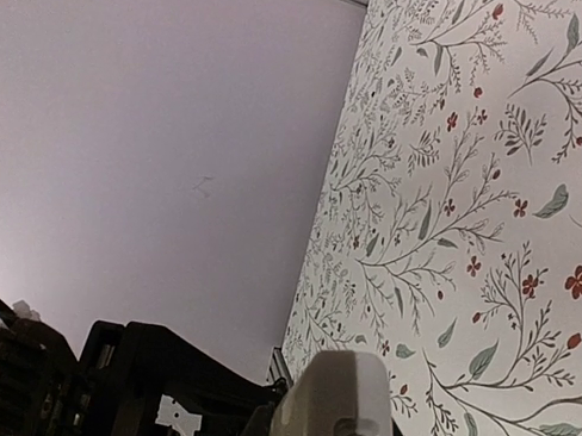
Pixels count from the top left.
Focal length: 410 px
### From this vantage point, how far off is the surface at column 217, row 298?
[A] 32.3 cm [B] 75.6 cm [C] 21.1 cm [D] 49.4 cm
[B] 75.6 cm

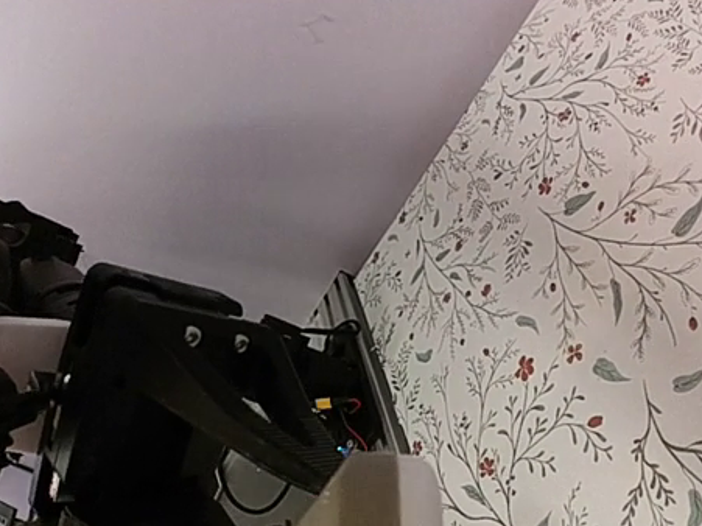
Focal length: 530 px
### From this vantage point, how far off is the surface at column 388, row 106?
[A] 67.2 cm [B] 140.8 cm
[A] 67.2 cm

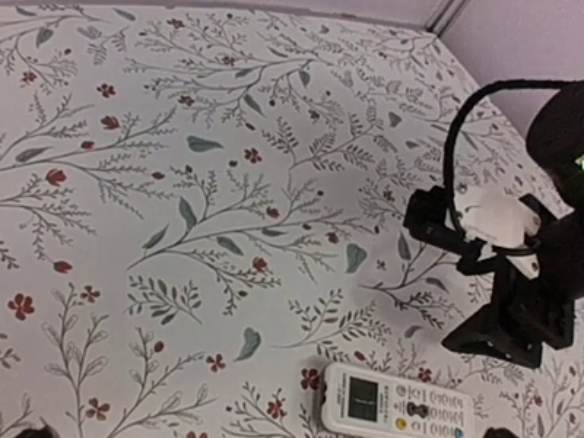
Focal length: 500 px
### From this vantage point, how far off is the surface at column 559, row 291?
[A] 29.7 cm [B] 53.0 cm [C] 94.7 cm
[A] 29.7 cm

